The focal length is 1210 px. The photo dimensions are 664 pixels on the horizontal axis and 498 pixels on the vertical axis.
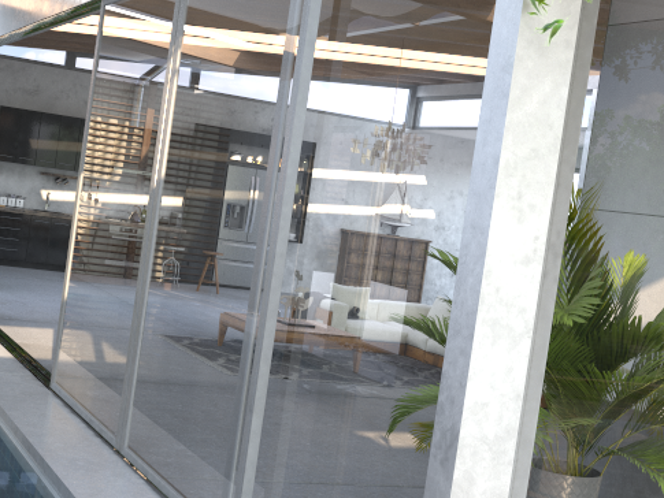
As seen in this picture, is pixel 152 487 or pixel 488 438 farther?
pixel 152 487

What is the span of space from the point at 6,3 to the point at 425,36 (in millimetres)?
8490

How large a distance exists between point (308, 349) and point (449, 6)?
1513 mm

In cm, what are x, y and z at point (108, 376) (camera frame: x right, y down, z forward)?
(-132, 76, 715)

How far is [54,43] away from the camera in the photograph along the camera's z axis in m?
17.2

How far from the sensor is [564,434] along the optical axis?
3879mm

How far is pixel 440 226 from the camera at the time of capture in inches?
160

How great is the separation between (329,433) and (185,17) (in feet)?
9.42

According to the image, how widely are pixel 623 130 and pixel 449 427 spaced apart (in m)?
1.09

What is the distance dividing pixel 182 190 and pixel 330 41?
5.18 ft

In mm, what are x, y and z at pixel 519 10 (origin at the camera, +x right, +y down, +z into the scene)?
(554, -707, 3611)

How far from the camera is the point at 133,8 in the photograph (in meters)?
7.58

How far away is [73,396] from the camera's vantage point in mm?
7843

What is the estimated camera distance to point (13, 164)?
1793 centimetres

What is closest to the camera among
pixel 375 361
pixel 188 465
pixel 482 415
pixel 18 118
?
pixel 482 415

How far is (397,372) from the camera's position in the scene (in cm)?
422

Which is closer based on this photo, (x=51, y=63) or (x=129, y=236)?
(x=129, y=236)

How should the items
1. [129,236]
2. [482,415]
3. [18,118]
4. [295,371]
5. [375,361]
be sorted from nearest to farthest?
[482,415], [375,361], [295,371], [129,236], [18,118]

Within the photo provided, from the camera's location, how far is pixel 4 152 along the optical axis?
57.5ft

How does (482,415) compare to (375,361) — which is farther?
(375,361)

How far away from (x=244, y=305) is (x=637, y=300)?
1.95 meters

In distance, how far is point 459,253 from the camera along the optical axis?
12.3ft

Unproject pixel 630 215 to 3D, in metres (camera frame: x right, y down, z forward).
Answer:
(0.95, -0.11, 3.91)
